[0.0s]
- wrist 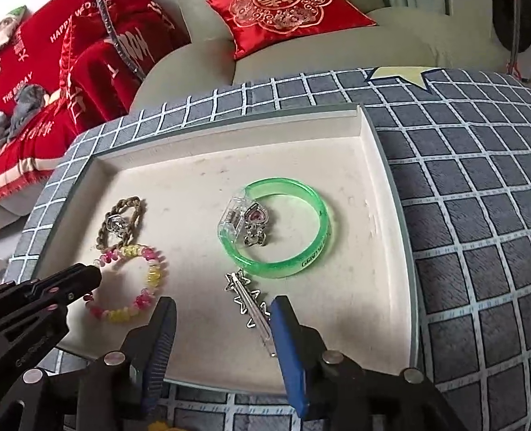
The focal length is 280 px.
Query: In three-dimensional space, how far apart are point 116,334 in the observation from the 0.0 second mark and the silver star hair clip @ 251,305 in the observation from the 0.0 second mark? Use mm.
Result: Roughly 106 mm in a straight line.
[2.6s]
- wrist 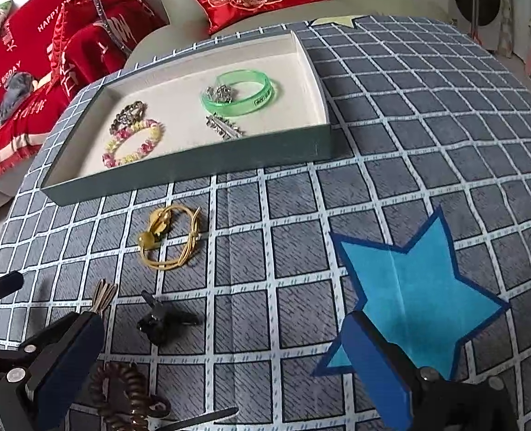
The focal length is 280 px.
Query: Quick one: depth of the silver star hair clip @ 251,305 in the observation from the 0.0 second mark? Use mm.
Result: I'd estimate 165 mm.
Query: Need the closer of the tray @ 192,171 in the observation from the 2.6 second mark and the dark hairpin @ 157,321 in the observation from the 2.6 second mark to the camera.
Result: Looks like the dark hairpin.
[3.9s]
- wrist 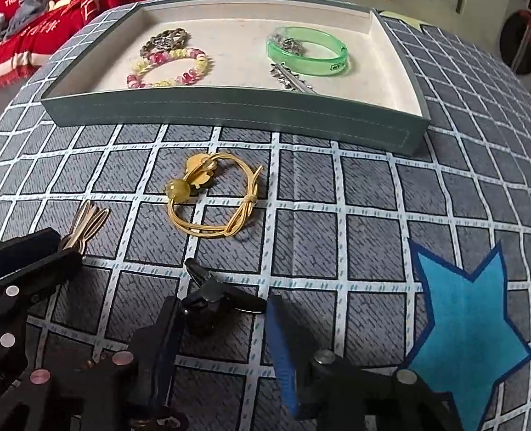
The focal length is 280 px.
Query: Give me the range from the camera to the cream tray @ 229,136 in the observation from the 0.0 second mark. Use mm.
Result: About 254 mm.
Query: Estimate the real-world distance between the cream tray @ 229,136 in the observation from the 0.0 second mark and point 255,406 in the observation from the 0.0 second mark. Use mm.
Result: About 220 mm apart.
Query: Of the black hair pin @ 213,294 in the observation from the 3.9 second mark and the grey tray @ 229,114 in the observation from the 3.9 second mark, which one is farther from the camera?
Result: The grey tray is more distant.
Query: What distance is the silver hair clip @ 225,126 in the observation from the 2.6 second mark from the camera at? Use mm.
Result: 247 mm.
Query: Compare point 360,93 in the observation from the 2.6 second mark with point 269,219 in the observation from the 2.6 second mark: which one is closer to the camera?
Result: Point 269,219 in the observation from the 2.6 second mark, it seems.
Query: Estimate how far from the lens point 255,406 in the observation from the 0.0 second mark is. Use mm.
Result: 134 mm, roughly.
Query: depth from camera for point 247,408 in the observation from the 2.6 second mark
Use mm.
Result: I'd estimate 129 mm.
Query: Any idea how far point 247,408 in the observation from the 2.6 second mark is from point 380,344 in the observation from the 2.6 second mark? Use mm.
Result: I'd say 90 mm.
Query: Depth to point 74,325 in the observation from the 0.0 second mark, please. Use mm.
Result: It's roughly 183 mm from the lens.
